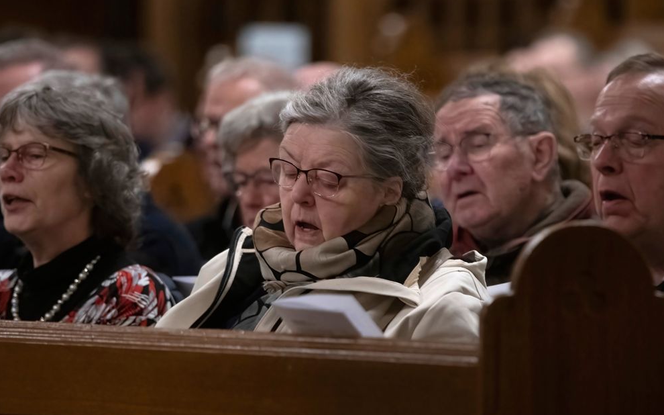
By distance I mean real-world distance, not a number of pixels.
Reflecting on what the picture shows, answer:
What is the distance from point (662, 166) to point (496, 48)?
421 inches

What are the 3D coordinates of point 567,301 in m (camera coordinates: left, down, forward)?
(-0.38, 0.15, 3.38)

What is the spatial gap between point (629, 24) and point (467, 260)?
8.20m

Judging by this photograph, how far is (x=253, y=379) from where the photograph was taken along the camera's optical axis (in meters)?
3.73

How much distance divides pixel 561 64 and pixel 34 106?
258 inches

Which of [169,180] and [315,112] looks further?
[169,180]

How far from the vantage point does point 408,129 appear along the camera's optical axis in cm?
471

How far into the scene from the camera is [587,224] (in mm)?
3335

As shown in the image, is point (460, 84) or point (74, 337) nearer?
point (74, 337)

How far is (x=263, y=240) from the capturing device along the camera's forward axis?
4789 mm

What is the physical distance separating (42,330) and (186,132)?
34.0 feet

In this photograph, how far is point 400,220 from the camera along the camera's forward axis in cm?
467

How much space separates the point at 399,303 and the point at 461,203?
1.46 meters

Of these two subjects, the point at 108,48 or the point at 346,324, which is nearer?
the point at 346,324

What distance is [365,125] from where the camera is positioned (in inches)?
181

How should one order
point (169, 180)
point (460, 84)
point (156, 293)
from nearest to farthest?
point (156, 293), point (460, 84), point (169, 180)

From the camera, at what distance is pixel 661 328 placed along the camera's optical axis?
333cm

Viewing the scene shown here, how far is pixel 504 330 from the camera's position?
3.37m

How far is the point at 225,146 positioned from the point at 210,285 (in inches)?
76.6

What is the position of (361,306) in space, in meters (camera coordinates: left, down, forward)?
(-0.06, 0.20, 4.19)

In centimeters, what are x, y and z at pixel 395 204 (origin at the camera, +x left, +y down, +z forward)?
(-14, -1, 471)

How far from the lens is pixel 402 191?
475cm

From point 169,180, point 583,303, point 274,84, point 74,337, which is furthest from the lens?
point 169,180
